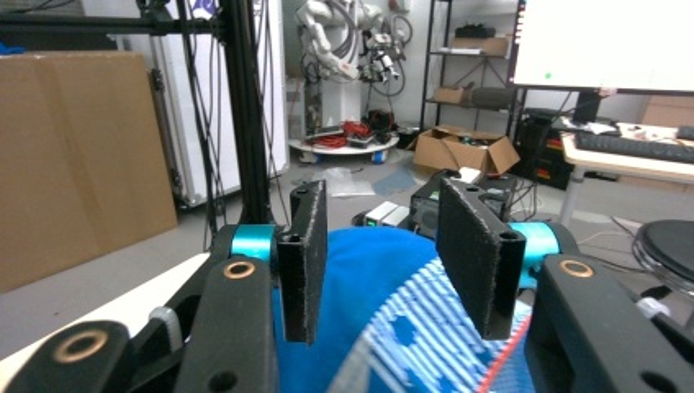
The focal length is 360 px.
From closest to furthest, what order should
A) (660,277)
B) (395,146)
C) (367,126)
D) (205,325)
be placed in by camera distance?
(205,325), (660,277), (367,126), (395,146)

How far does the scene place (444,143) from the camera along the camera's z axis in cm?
246.1

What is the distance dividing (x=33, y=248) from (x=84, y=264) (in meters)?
0.20

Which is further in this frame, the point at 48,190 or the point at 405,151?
the point at 405,151

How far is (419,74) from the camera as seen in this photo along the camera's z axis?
314.4 centimetres

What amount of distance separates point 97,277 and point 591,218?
2592 mm

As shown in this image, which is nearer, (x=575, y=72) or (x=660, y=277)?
(x=660, y=277)

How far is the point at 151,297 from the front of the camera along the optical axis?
52.7cm

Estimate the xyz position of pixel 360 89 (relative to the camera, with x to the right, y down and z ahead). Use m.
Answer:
(0.118, -0.911, 3.041)

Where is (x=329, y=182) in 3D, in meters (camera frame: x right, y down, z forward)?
(-0.121, -0.093, 2.499)

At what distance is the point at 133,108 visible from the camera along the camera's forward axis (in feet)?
5.15

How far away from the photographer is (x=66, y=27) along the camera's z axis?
2.828 feet

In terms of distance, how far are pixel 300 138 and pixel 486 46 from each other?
5.240 feet

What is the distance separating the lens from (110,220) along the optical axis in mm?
1644

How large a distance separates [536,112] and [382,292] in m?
2.78

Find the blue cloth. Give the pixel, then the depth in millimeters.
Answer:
(369, 279), 143 millimeters

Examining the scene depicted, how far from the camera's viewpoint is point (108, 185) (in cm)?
159.4

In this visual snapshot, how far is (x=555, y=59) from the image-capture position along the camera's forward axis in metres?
1.30
